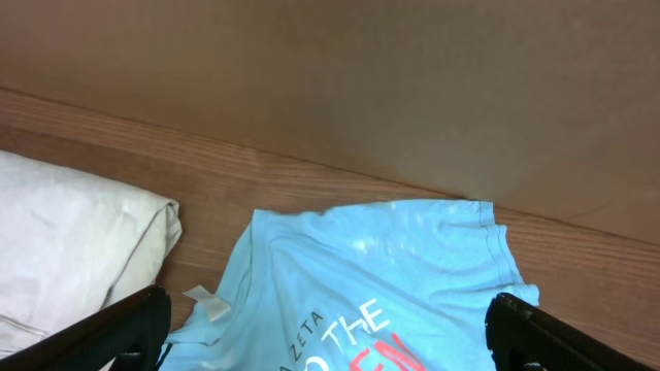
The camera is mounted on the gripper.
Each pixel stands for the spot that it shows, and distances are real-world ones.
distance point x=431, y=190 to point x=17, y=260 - 46.4 cm
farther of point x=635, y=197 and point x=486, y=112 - point x=635, y=197
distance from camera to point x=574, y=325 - 41.9 cm
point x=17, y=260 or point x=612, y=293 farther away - point x=612, y=293
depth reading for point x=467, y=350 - 39.1 cm
